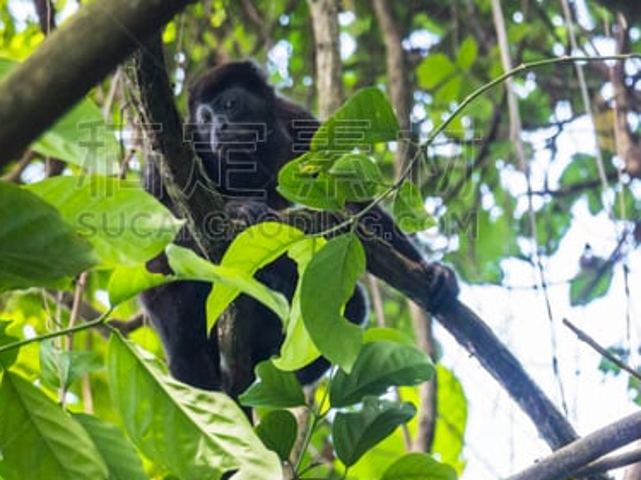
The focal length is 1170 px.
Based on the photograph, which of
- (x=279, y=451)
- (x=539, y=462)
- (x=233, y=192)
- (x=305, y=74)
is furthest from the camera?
(x=305, y=74)

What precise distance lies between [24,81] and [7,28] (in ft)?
17.9

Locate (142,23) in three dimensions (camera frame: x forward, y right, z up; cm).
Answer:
(125, -19, 24)

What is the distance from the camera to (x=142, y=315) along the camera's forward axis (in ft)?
16.9

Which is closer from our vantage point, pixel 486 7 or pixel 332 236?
pixel 332 236

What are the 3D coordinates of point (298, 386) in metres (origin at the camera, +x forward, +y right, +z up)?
(2.47, -0.05, -0.31)

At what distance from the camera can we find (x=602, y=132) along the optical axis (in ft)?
19.7

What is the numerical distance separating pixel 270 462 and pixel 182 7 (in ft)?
3.30

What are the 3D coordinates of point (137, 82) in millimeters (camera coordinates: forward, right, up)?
(2640, -418, 359)

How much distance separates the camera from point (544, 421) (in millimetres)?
3527

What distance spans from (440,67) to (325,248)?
392 centimetres

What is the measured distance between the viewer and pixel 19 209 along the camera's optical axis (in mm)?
1649

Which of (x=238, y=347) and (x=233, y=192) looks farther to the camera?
(x=233, y=192)

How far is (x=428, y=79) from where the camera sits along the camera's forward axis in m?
5.85

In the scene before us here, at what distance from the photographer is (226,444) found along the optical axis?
2.04 meters

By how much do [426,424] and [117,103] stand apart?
6.26 ft

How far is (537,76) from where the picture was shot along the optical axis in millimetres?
6395

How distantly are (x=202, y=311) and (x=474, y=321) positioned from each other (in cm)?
148

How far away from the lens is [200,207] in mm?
2986

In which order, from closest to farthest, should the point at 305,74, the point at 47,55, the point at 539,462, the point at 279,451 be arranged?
the point at 47,55, the point at 539,462, the point at 279,451, the point at 305,74

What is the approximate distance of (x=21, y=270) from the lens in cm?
172

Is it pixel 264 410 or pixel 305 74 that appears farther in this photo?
pixel 305 74

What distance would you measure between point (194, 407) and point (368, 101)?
62cm
